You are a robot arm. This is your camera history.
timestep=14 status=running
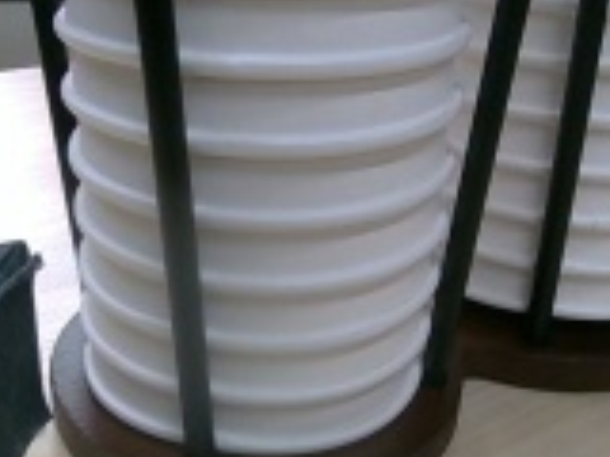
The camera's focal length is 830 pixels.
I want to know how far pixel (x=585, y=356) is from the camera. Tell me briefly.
Roughly 22.8 centimetres.
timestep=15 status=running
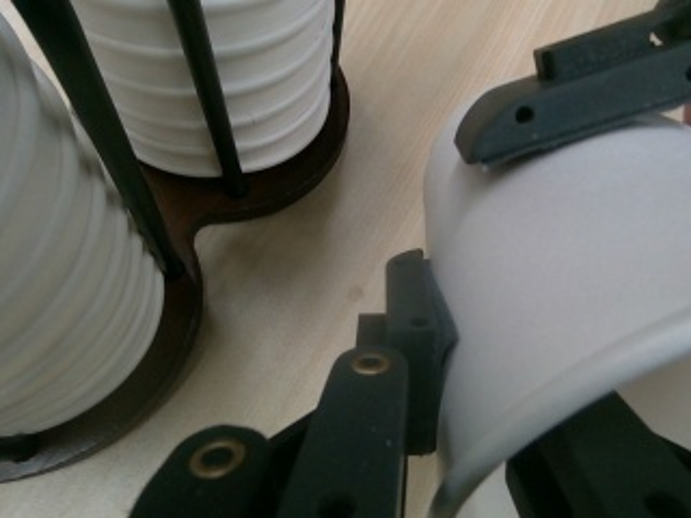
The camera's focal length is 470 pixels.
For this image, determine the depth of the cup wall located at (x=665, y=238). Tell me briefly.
About 5.7 centimetres.
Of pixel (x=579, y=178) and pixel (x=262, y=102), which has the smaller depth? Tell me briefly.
Pixel (x=579, y=178), it seems.
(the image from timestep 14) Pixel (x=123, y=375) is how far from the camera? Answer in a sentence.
The camera is 18.4 centimetres from pixel (x=123, y=375).
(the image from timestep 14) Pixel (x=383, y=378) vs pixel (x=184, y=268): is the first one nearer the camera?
nope
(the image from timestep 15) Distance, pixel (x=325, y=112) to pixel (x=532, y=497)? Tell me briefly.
Roughly 15.6 centimetres in a straight line.
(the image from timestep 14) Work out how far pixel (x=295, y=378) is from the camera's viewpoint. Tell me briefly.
17.5 centimetres.
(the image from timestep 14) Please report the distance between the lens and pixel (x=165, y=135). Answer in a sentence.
The camera is 14.5 centimetres from pixel (x=165, y=135).
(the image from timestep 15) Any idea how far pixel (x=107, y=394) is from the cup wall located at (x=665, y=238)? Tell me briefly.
15.1 centimetres
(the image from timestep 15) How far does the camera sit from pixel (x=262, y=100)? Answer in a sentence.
The depth is 14.6 centimetres.
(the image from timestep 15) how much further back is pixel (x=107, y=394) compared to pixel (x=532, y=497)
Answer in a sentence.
My estimate is 8.7 centimetres.
